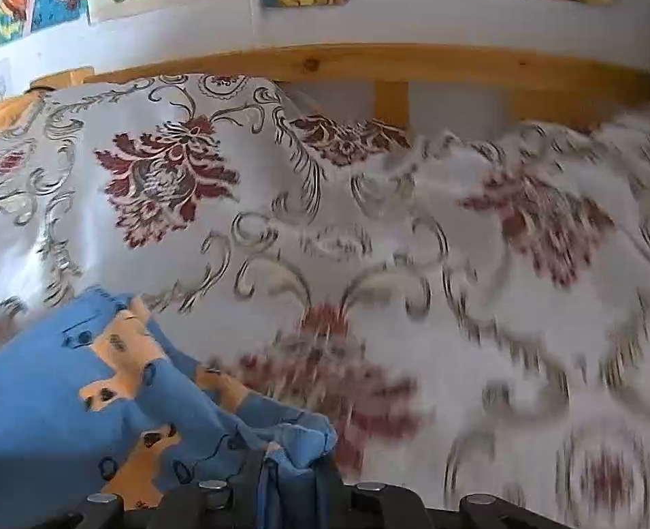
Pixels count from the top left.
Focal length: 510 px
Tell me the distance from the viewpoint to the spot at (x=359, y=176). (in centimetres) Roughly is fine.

Somewhere near 50cm.

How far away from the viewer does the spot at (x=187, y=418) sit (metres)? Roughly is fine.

Around 0.18m.

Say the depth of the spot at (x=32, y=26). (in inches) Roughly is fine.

It's about 31in away.

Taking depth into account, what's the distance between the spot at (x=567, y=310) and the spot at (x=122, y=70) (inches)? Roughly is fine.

I'd say 29in.

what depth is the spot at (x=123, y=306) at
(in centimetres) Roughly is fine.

Approximately 24cm.

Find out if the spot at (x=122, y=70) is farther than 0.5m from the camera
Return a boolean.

true

